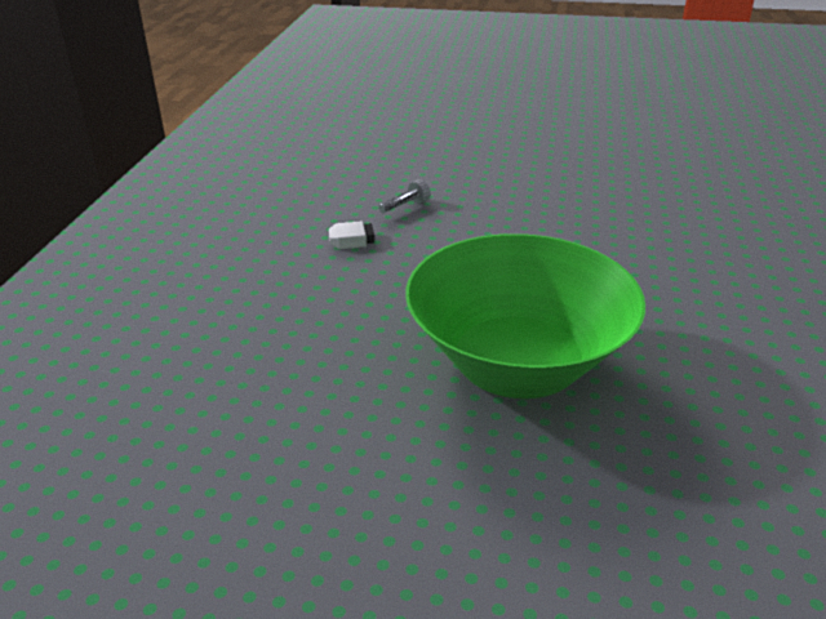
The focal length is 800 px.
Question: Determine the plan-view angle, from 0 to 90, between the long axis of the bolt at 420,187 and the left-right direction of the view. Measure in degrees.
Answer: about 44°

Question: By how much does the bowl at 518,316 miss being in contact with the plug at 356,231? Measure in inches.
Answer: about 4.2 inches

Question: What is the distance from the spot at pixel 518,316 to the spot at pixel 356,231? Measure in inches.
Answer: about 6.0 inches

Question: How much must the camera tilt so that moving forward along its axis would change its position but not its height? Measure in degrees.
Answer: about 35°

